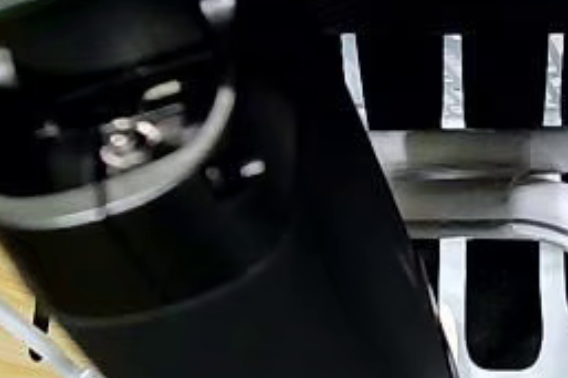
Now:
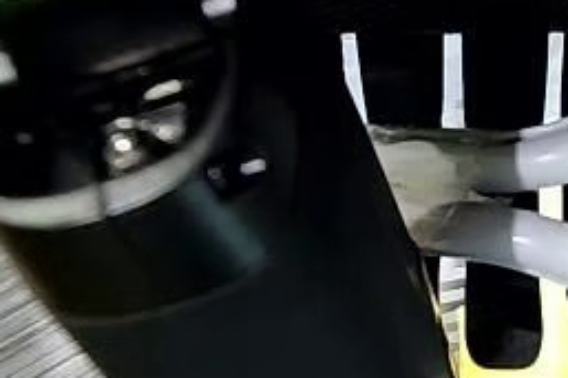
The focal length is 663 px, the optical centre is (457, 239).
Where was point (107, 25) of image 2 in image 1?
on the gripper
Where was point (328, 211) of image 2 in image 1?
on the gripper
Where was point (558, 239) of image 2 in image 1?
moved
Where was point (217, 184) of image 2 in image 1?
on the gripper
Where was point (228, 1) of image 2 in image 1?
on the gripper
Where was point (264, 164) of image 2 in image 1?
on the gripper
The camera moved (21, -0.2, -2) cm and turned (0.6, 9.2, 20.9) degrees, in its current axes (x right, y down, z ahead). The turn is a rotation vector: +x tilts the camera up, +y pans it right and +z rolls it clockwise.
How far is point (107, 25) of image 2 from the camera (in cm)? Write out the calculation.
Same point in image 1: it moves with the camera, so can't triangulate
Depth by eye ≈ 5.3 cm
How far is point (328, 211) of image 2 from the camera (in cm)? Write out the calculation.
Same point in image 1: it moves with the camera, so can't triangulate
Depth by eye ≈ 6.1 cm
